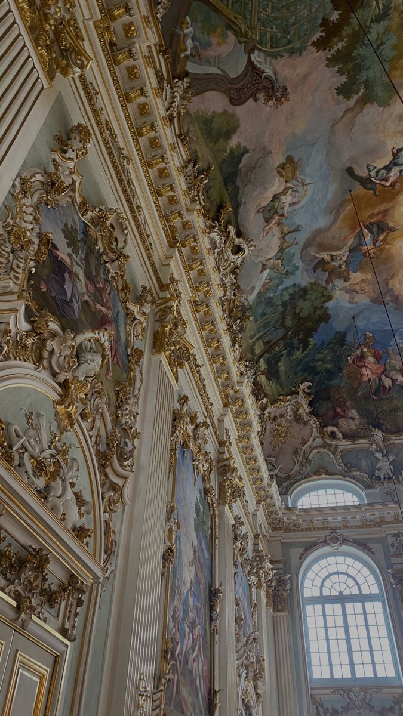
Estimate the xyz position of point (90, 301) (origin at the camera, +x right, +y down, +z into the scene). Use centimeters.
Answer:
(-114, -59, 593)

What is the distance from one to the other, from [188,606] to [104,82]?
276 inches

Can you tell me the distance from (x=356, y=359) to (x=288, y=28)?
988 centimetres

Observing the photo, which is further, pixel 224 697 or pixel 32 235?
pixel 224 697

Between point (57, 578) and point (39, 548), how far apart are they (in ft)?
1.44

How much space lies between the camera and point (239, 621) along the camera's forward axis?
11.7 m

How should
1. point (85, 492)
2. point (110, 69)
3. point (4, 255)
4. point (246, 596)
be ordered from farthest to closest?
point (246, 596) > point (110, 69) > point (85, 492) > point (4, 255)

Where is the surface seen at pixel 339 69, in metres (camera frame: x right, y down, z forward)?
(2.65, -5.56, 11.11)

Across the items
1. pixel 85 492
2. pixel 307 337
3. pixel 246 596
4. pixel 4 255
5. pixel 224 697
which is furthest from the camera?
pixel 307 337

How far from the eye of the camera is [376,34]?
35.0 ft

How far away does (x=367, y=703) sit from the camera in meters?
14.8

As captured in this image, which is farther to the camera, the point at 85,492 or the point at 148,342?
the point at 148,342

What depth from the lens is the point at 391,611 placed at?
15867mm

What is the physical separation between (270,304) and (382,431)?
6.49 metres

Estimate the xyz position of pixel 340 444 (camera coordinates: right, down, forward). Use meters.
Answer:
(4.50, 2.82, 18.73)

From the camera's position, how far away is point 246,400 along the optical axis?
13047mm

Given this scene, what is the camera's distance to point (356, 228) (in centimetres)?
1411

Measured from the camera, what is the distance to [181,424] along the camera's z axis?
29.0ft

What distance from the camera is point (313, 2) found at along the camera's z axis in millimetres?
10109

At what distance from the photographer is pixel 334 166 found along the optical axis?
12.6m

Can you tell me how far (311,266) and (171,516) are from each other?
29.1 feet

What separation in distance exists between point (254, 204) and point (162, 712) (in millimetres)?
9209

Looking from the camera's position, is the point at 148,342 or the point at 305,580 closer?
the point at 148,342
